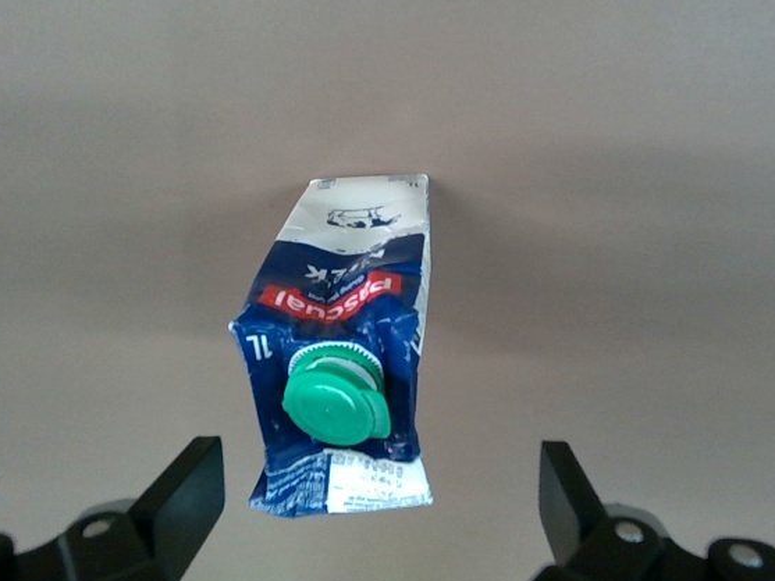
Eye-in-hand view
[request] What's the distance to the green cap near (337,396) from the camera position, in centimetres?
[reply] Close to 16.2cm.
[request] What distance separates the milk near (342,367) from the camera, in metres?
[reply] Looks like 0.162m.
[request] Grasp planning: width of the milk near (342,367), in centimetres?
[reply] Somewhere near 5.8cm.
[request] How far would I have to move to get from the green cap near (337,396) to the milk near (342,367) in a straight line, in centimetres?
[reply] They're about 0.9cm apart.
